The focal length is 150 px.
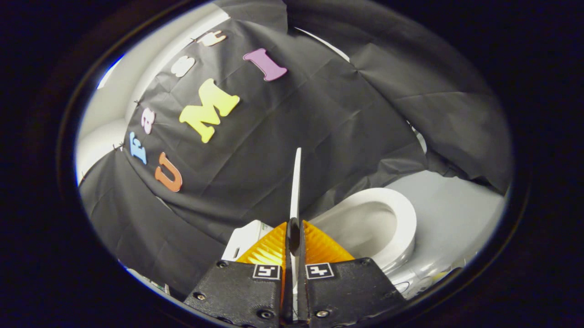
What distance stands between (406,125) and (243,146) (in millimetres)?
1118

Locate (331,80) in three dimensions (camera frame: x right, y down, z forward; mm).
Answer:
(223, -612, 751)

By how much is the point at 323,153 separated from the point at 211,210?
107.6 centimetres

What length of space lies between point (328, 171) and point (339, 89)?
661 mm

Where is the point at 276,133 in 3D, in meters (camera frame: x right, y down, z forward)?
(-0.123, -0.235, 0.907)

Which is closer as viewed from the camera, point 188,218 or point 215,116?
point 215,116

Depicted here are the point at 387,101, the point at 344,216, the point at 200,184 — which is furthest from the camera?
the point at 200,184

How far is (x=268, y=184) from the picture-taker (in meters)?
1.039

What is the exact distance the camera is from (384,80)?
1.753 ft

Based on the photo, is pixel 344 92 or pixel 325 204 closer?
pixel 344 92

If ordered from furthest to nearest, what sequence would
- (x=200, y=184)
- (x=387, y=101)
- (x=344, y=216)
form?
(x=200, y=184), (x=387, y=101), (x=344, y=216)

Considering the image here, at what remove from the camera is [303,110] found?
34.12 inches

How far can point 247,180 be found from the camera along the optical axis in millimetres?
1004

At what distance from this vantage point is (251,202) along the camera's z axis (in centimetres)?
108.5

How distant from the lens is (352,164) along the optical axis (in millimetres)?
1045

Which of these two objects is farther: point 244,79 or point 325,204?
point 325,204

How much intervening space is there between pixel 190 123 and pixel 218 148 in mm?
323

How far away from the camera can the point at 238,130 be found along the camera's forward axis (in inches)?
34.10

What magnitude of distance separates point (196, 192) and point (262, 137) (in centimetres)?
75.8

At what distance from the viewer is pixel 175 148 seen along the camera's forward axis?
839mm

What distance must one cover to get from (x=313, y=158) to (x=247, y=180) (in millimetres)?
502

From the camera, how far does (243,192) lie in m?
1.041

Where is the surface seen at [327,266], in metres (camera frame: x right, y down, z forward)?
(0.019, 0.068, 0.066)
